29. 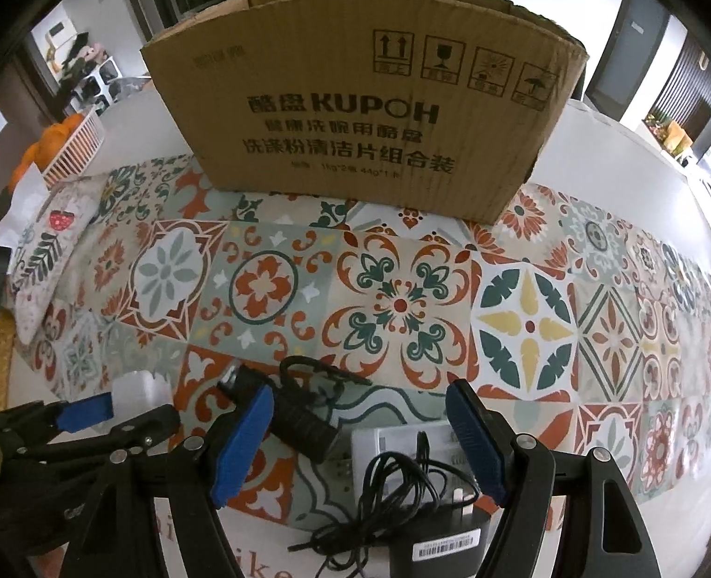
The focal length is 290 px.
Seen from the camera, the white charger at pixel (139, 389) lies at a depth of 13.3 cm.
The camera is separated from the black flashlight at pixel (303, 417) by 12.9 cm.
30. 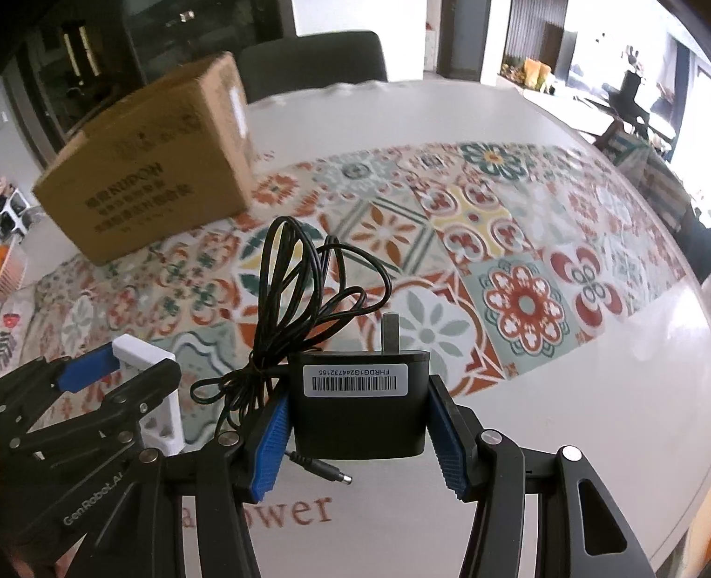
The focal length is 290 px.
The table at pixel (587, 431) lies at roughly 14.4 cm from the camera.
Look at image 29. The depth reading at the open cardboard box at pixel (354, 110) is 12.9 cm.
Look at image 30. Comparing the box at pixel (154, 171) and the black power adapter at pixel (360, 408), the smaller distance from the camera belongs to the black power adapter.
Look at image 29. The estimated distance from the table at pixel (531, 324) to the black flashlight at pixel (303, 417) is 15.6 cm.
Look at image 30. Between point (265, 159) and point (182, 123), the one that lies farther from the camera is point (265, 159).
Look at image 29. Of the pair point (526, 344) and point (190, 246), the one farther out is point (190, 246).
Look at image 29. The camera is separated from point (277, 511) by 12.9 cm.
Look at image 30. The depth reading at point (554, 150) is 34.6 cm.
